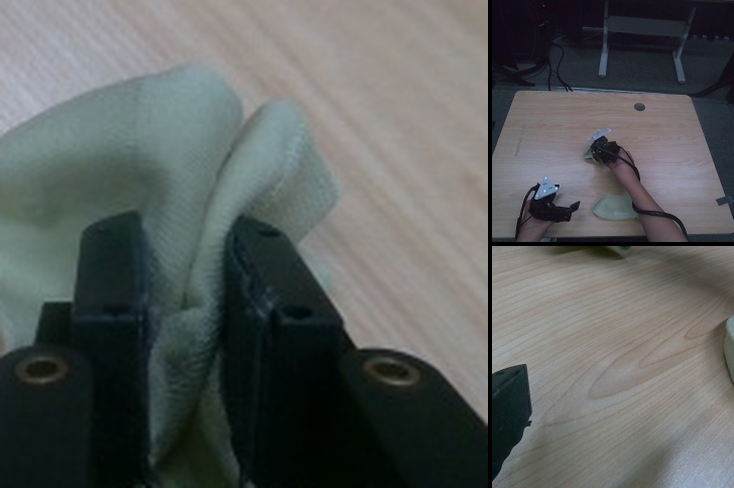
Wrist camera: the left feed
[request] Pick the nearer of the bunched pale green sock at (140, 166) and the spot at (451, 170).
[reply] The bunched pale green sock at (140, 166), I think.
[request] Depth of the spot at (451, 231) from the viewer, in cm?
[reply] Roughly 16.0 centimetres from the viewpoint.
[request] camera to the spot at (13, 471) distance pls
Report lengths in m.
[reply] That's 0.051 metres.
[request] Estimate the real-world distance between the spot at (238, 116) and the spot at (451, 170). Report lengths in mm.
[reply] About 77 millimetres apart.
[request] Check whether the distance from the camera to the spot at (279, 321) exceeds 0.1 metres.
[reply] No
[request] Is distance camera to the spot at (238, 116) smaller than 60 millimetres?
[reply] No
